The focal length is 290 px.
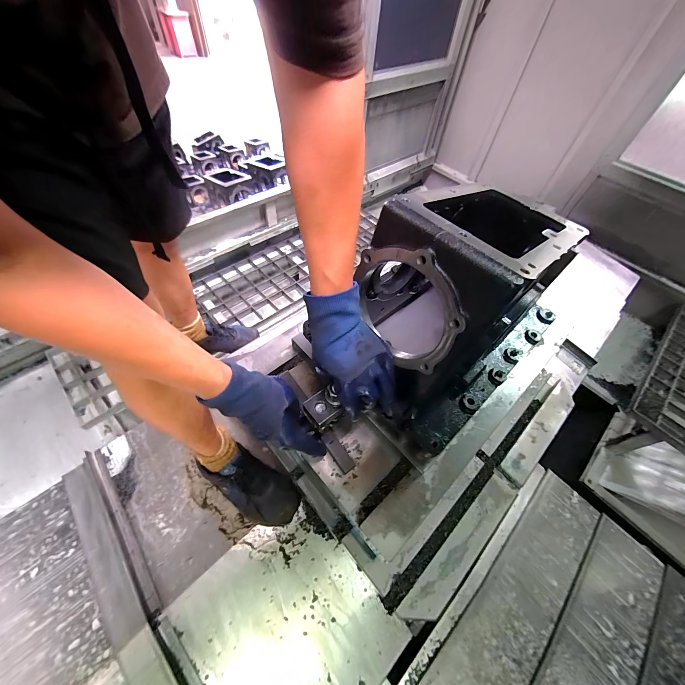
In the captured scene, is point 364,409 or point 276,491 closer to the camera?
point 364,409

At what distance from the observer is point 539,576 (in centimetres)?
81.2

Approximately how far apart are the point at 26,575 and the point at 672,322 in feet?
6.668

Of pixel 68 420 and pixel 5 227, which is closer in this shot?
pixel 5 227

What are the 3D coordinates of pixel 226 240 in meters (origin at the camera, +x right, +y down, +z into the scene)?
(-0.485, -0.428, 1.228)

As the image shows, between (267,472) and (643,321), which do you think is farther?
(643,321)

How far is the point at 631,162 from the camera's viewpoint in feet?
3.977

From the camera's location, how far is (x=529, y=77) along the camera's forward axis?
4.357ft

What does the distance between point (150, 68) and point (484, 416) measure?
0.694 m

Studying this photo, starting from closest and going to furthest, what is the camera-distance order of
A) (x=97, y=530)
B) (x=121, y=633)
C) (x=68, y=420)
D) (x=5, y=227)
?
(x=5, y=227) < (x=121, y=633) < (x=97, y=530) < (x=68, y=420)

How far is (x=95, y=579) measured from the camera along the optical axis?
1.818ft

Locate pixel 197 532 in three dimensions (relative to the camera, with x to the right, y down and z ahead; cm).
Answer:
(-29.8, 38.9, 59.9)

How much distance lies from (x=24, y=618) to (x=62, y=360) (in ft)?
2.193

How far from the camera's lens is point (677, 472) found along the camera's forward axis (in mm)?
1010

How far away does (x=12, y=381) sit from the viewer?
3.104 feet

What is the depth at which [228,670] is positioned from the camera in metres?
0.496

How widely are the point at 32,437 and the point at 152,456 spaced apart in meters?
0.602

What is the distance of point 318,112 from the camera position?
236 mm

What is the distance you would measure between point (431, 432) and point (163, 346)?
34.1cm

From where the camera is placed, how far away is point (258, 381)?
365 mm

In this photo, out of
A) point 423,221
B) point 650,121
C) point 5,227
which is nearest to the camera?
point 5,227

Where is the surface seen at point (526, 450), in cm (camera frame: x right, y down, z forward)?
(37.6, 22.0, 59.8)

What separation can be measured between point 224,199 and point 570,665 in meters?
2.076
